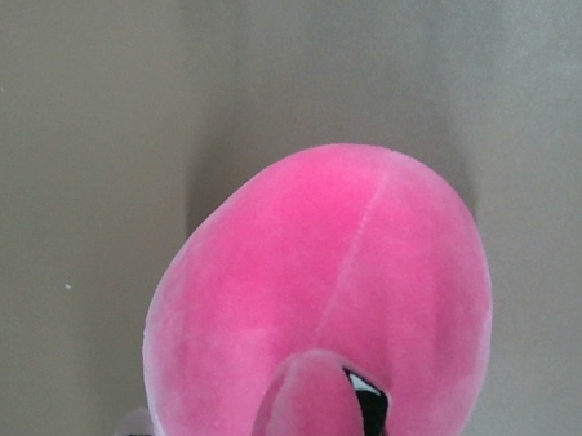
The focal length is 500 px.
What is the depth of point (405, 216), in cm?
18.7
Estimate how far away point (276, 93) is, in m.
0.27
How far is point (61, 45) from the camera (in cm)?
28.4
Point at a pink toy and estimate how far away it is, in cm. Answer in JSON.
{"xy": [378, 334], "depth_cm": 16.1}
